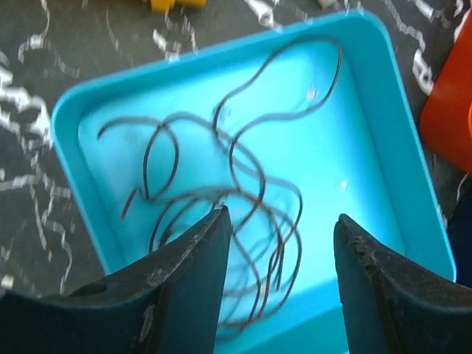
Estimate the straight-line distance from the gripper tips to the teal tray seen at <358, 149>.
13.8 centimeters
